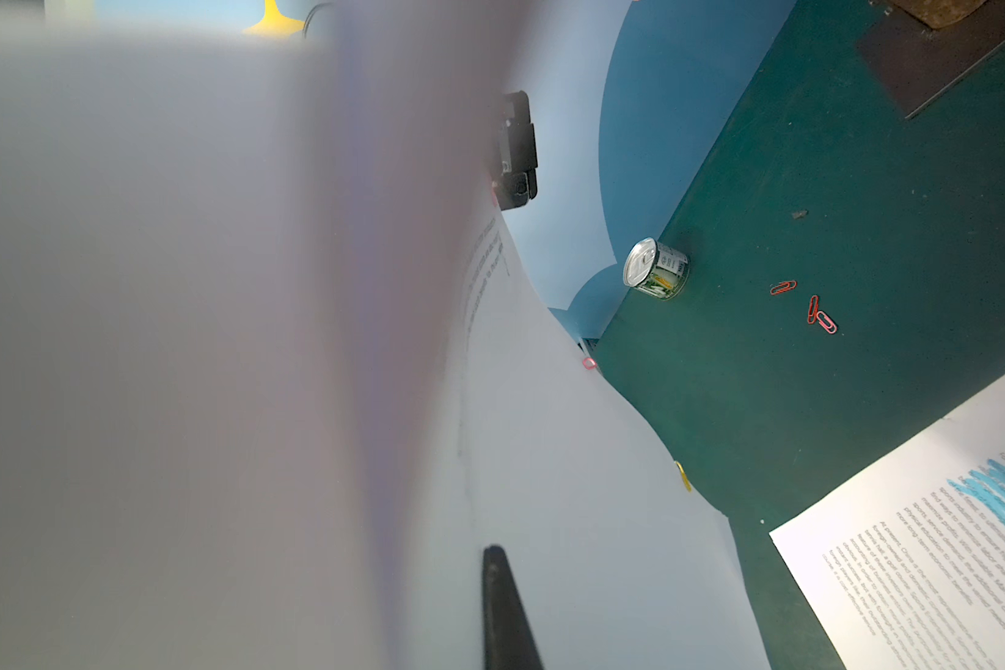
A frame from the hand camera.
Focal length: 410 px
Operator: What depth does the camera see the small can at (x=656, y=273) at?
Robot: Approximately 612 mm.
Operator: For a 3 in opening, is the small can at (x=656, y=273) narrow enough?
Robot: No.
